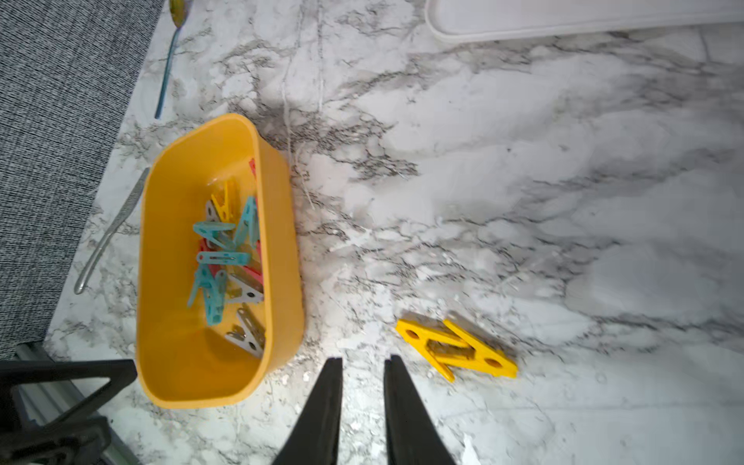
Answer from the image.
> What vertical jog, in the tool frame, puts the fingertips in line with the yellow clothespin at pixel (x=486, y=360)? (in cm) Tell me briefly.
The gripper should go 7.9 cm down.
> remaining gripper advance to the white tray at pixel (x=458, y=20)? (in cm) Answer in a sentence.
Measured along the approach axis, the fingertips are short of the white tray at pixel (x=458, y=20) by 24.4 cm.
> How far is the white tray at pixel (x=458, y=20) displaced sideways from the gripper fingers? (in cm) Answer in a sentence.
Seen from the wrist camera, the white tray at pixel (x=458, y=20) is offset from the fingertips by 9.0 cm to the right.
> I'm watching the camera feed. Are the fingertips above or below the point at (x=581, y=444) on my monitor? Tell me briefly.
The fingertips appear above the point at (x=581, y=444) in the picture.
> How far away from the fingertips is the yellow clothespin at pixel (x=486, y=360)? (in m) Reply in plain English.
Straight-line range from the fingertips to the yellow clothespin at pixel (x=486, y=360): 0.137 m.
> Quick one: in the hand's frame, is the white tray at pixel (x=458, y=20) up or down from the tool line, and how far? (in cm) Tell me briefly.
Move 14.1 cm up.
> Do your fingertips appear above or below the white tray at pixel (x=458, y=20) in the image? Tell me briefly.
The fingertips appear below the white tray at pixel (x=458, y=20) in the image.
